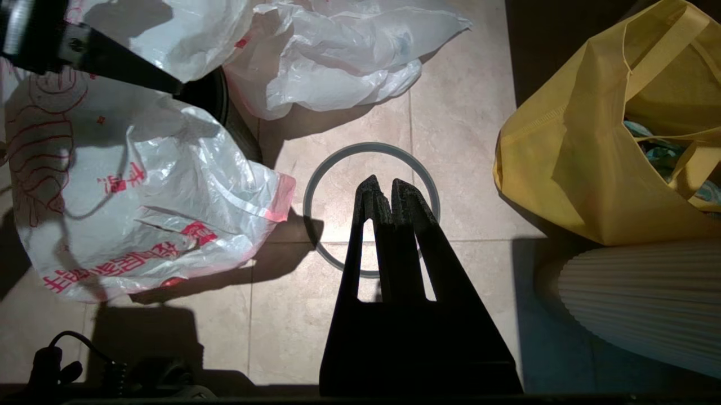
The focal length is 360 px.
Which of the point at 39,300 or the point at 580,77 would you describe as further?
the point at 39,300

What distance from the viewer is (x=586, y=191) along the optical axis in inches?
18.84

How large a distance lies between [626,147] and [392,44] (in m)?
0.379

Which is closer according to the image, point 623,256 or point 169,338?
point 623,256

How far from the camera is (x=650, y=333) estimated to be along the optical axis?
37.6 cm

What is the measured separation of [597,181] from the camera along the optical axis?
43.5cm

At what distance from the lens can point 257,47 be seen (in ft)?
1.653

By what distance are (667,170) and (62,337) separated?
3.161ft

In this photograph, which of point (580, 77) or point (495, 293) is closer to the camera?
point (580, 77)

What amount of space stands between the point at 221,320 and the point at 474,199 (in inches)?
19.27

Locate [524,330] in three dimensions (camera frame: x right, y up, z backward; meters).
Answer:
(0.269, -0.215, -0.601)

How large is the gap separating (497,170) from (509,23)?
1.000ft

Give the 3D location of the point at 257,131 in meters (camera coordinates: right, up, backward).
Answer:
(-0.194, 0.130, -0.660)

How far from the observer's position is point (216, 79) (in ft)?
1.338

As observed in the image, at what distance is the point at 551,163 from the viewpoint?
0.507 metres

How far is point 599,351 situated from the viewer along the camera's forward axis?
595 mm

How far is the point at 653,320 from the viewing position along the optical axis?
36.9 cm
